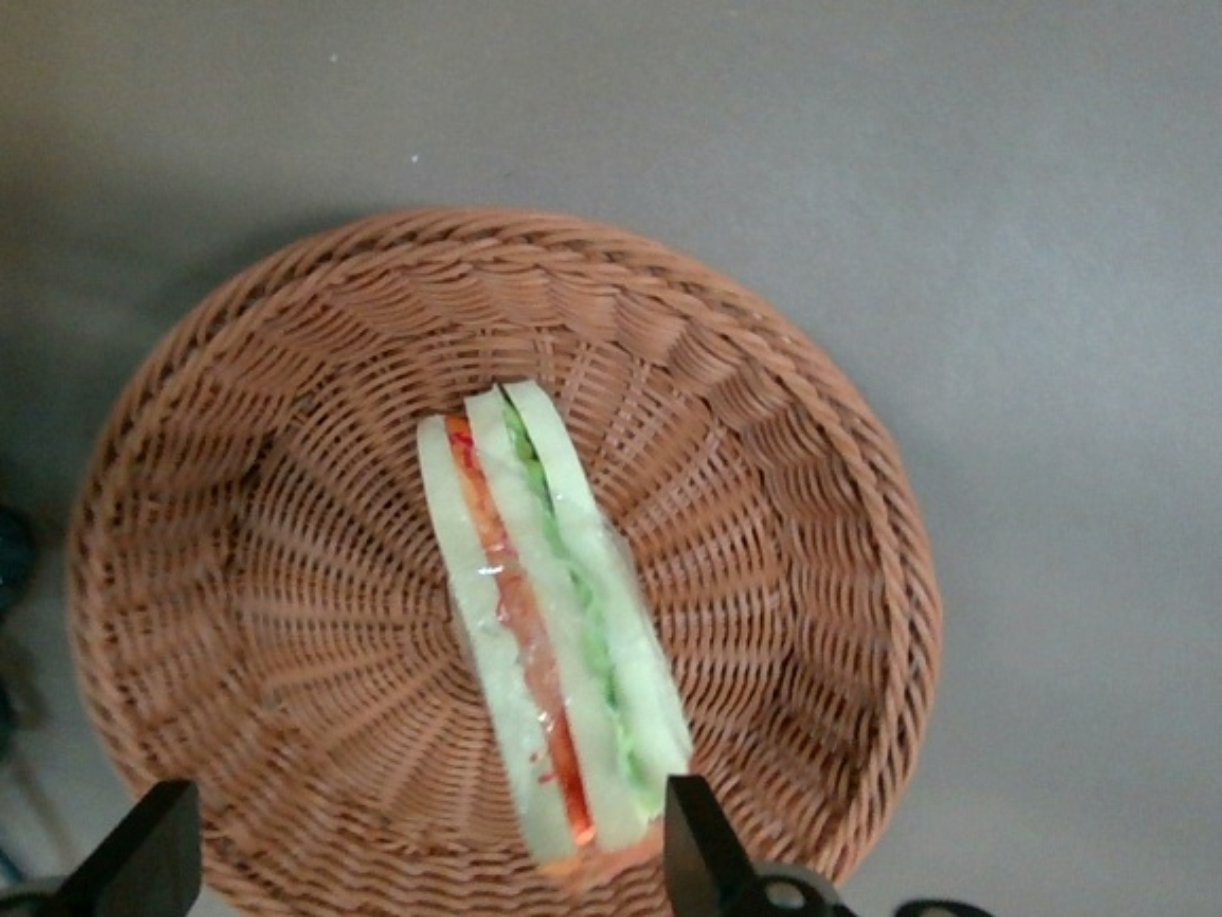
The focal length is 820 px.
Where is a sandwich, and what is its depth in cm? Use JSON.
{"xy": [574, 672], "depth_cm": 24.7}
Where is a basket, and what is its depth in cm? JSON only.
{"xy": [270, 651], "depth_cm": 31.9}
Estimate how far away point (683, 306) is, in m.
0.25
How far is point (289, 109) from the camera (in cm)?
29.2
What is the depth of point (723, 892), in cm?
11.2
